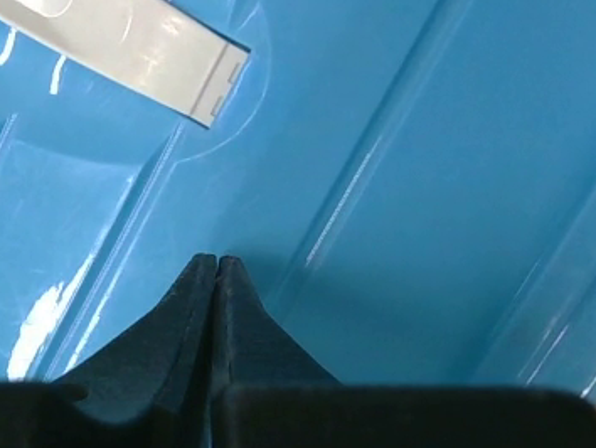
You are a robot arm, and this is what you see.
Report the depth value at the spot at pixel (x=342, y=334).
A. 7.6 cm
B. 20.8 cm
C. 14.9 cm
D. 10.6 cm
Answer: C
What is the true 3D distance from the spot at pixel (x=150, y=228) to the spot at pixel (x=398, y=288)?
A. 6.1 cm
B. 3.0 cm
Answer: A
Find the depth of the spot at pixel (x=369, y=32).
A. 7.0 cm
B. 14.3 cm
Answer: B
